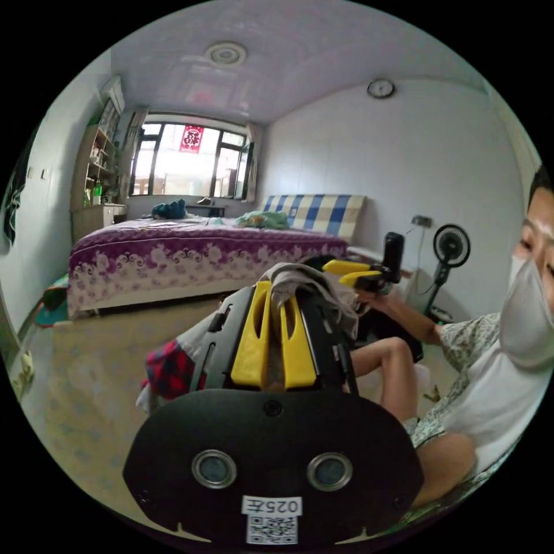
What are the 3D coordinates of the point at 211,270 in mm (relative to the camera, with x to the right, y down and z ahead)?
(-463, -86, 1032)

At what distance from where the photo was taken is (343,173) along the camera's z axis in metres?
1.78

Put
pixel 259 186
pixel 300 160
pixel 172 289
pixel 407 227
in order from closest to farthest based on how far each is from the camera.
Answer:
pixel 172 289 < pixel 407 227 < pixel 300 160 < pixel 259 186

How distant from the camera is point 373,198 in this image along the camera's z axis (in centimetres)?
155.1

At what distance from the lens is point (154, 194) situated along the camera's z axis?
2390mm

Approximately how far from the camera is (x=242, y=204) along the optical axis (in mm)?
3382

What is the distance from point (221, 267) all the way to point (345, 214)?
5.200 ft

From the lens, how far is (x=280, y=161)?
2614 millimetres

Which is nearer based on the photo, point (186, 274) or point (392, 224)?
point (186, 274)

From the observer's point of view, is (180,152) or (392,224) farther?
(180,152)

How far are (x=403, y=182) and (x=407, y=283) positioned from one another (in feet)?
3.64

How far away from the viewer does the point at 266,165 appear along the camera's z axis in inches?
116.46

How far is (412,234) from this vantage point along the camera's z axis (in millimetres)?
1286

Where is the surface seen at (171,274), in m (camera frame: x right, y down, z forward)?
(-0.673, -0.054, 0.866)

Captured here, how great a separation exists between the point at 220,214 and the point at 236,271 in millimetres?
2441

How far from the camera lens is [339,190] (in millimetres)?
1876

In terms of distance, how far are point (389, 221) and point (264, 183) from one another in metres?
2.68

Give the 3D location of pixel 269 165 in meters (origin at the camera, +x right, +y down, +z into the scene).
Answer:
(-0.231, -2.480, 2.887)

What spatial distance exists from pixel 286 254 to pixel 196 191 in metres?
3.00

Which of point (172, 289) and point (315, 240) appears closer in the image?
point (172, 289)

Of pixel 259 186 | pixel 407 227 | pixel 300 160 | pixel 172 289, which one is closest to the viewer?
pixel 172 289

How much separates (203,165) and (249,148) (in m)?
1.11

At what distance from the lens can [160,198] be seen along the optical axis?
8.140 feet
